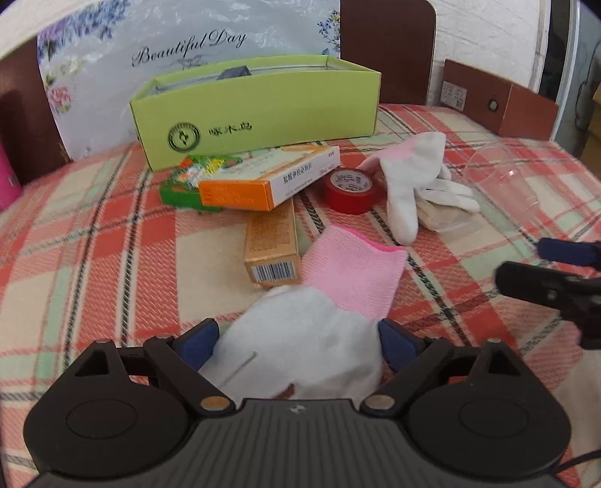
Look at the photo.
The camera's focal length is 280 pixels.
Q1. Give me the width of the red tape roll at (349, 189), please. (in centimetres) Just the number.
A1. 4.2

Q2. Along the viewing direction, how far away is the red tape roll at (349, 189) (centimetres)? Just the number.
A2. 22.1

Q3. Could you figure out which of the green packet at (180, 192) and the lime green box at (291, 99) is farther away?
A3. lime green box

